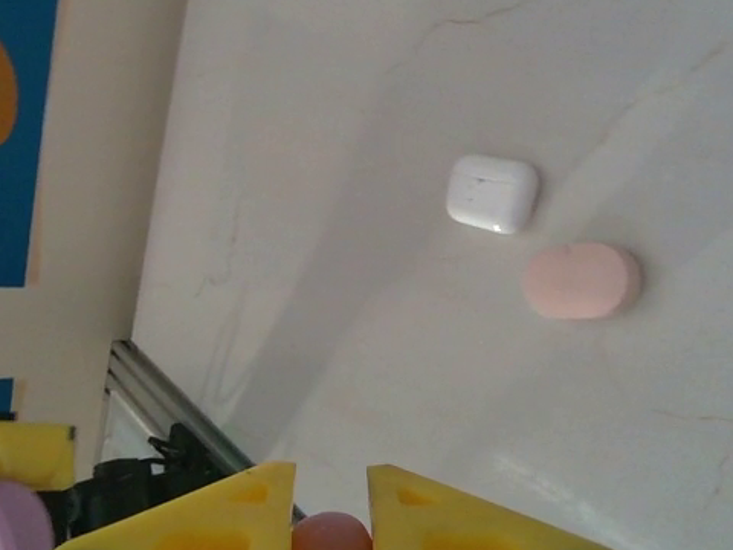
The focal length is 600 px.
Query: Which is nearer in depth, point (x=446, y=440) or point (x=165, y=266)?
Result: point (x=446, y=440)
Query: Can you tell me which is farther away, point (x=263, y=80) or point (x=165, y=3)?
Result: point (x=165, y=3)
Query: Length of the straight line joining point (x=165, y=3) and point (x=730, y=402)? In mm, please.
Result: 736
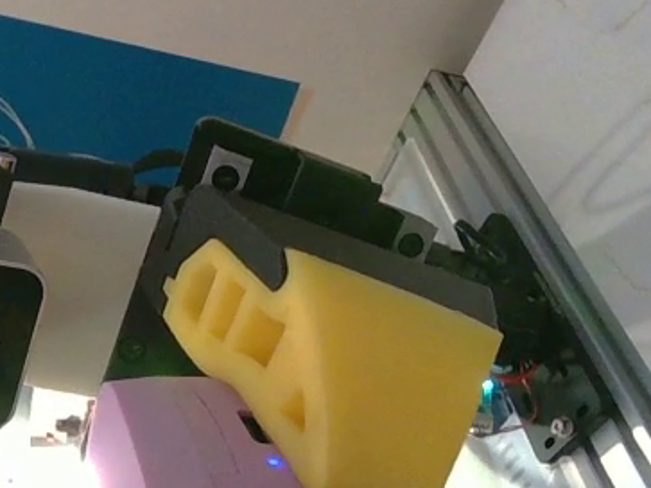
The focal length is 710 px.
Query: Which is nearer in depth, point (x=544, y=444) or point (x=442, y=94)?
Result: point (x=544, y=444)
Query: Can you tell me which is farther away, point (x=605, y=282) or point (x=160, y=399)?
Result: point (x=605, y=282)
Query: Length of the straight line joining point (x=540, y=45) and point (x=614, y=438)? In mm, please.
Result: 310
